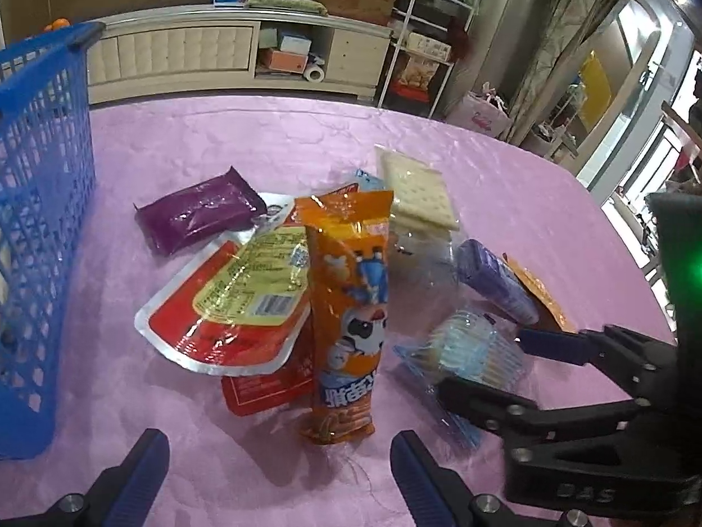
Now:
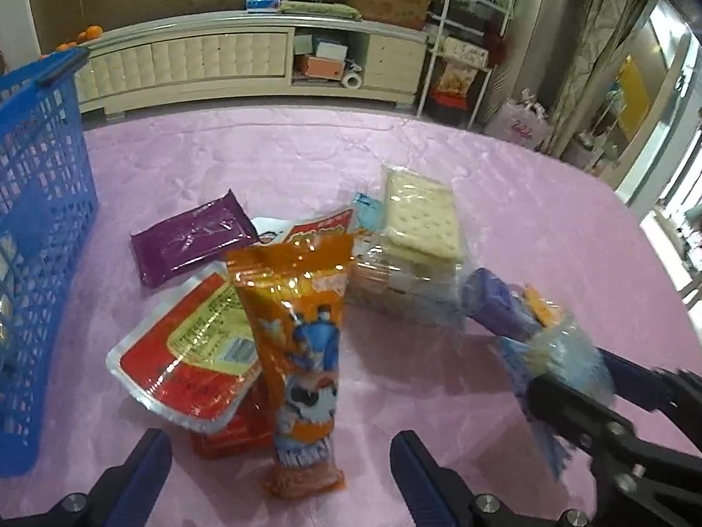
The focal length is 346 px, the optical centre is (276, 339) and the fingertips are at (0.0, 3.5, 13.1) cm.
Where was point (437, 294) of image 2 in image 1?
[438, 257]
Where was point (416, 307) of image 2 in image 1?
[418, 269]
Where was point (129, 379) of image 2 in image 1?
[159, 338]
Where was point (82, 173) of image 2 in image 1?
[87, 150]
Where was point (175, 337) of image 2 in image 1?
[200, 299]
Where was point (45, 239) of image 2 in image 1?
[58, 212]
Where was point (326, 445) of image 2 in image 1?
[373, 380]
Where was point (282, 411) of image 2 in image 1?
[337, 346]
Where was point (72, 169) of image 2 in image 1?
[81, 144]
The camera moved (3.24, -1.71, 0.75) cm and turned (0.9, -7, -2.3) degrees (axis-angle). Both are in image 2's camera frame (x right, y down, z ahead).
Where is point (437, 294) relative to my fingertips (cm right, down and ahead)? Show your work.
In image 1: (438, 257)
Lens distortion: too large to triangulate
Depth by eye ≈ 15.0 cm
Right of the camera ≈ 7.6 cm
Down from the camera ≈ -2.1 cm
From the fingertips = (right, down, depth) - fingertips = (7.6, -2.1, 15.0) - (0.0, 3.5, 13.1) = (7.6, -5.6, 1.9) cm
Between the fingers? no
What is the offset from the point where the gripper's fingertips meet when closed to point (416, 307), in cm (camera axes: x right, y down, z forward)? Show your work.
In image 1: (418, 269)
Lens distortion: too large to triangulate
Depth by eye ≈ 16.1 cm
Right of the camera ≈ 6.9 cm
Down from the camera ≈ -1.6 cm
From the fingertips = (right, down, depth) - fingertips = (6.9, -1.6, 16.1) - (0.0, 3.5, 13.1) = (6.9, -5.1, 3.0) cm
Between the fingers? no
